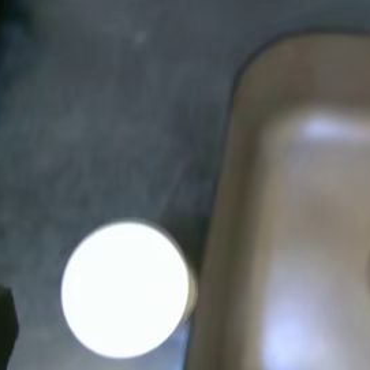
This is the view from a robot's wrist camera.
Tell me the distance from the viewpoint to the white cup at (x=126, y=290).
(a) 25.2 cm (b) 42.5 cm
a
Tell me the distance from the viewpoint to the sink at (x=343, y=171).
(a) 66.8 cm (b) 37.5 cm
b
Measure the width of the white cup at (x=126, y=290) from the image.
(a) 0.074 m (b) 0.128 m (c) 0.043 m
a
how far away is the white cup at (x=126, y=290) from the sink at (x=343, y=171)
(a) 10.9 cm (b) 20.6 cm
b
